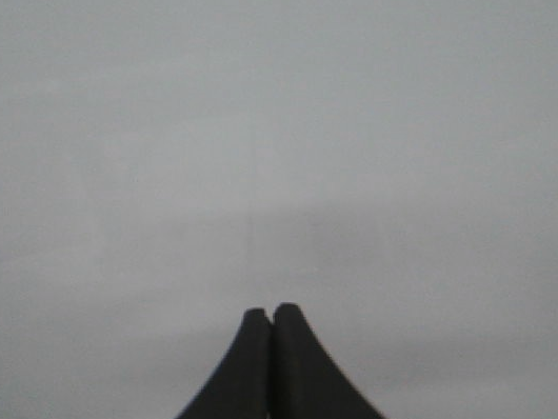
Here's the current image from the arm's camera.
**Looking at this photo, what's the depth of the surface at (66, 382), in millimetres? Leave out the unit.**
283

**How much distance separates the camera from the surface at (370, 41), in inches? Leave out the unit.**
8.3

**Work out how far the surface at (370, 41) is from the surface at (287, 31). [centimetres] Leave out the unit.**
3.4

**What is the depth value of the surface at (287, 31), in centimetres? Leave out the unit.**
21.0

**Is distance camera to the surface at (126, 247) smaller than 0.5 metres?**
Yep

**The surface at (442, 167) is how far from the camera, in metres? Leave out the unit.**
0.230

